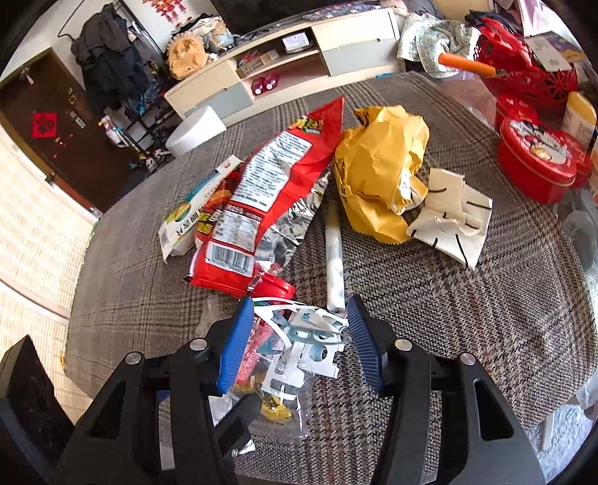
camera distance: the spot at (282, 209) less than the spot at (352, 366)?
No.

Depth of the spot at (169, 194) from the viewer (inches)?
14.6 inches.

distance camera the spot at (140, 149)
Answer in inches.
64.0 inches.

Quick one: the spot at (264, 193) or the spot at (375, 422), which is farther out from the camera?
The spot at (264, 193).

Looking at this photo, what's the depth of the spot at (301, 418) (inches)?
5.3 inches.

